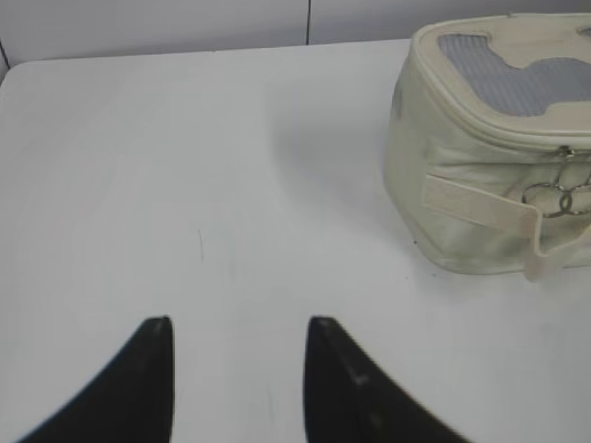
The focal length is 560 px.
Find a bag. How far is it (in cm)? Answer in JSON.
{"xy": [488, 154], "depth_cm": 36.5}
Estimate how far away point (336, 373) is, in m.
0.092
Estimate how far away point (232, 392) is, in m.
0.387
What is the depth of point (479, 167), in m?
0.378
